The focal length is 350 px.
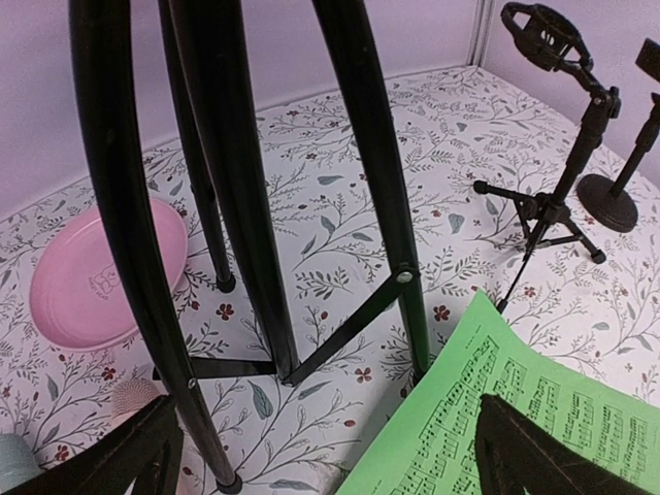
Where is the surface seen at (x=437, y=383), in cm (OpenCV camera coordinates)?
(8.1, 10.3, 23.5)

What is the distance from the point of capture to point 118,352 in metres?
0.278

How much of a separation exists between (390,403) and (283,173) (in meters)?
0.300

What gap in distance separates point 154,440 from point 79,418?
25.3 cm

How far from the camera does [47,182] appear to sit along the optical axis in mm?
434

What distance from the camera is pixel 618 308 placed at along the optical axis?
29.6 centimetres

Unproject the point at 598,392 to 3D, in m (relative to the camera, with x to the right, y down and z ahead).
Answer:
(0.254, 0.140, 0.240)

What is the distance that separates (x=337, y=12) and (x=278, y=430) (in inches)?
10.37

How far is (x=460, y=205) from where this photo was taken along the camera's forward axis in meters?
0.399

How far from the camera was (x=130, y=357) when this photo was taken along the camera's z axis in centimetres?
27.5

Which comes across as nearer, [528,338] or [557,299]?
[528,338]

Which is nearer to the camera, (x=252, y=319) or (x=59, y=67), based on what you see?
(x=252, y=319)

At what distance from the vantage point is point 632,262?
13.28 inches

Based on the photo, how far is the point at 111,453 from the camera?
0.059 metres

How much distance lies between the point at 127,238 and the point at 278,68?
55.0 centimetres

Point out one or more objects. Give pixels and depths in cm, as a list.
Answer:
- green paper music sheet [438,423]: 23.4 cm

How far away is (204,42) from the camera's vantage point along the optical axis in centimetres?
7.9
